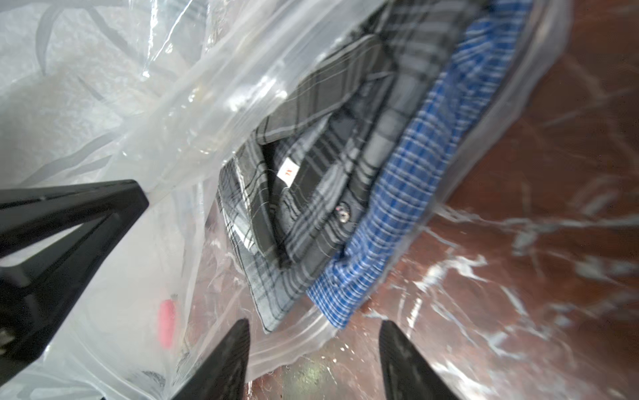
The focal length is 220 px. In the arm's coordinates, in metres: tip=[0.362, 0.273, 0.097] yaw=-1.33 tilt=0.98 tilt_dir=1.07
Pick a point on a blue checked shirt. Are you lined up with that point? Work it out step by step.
Blue checked shirt: at (458, 99)
Spot straight below the gripper: (409, 293)
Gap right in the picture ≈ 0.044 m
Gap up in the picture ≈ 0.103 m
Picture right, in the arm's axes = (cos(yaw), sin(yaw)) = (cos(-1.33), sin(-1.33)) = (0.238, -0.971)
Picture up, in the arm's axes = (-sin(yaw), cos(yaw)) = (0.971, 0.238)
Move = gap right · picture right + gap up · picture up = 0.044 · (0.238, -0.971) + 0.103 · (0.971, 0.238) = (0.110, -0.018) m
Goal = tip + move = (0.362, 0.273) + (0.110, -0.018) = (0.472, 0.255) m
Length of the move = √(0.110² + (-0.018)²) = 0.111 m
Lined up (within 0.02 m)? 0.111 ≥ 0.02, so no
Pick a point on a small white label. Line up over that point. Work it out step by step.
Small white label: at (289, 168)
Spot straight below the gripper: (409, 293)
Gap right in the picture ≈ -0.073 m
Gap up in the picture ≈ 0.086 m
Picture right, in the arm's axes = (cos(yaw), sin(yaw)) = (cos(-1.33), sin(-1.33)) = (0.238, -0.971)
Picture up, in the arm's axes = (-sin(yaw), cos(yaw)) = (0.971, 0.238)
Move = gap right · picture right + gap up · picture up = -0.073 · (0.238, -0.971) + 0.086 · (0.971, 0.238) = (0.066, 0.091) m
Goal = tip + move = (0.362, 0.273) + (0.066, 0.091) = (0.428, 0.364) m
Length of the move = √(0.066² + 0.091²) = 0.112 m
Lined up to begin with (within 0.02 m)? 0.112 ≥ 0.02, so no
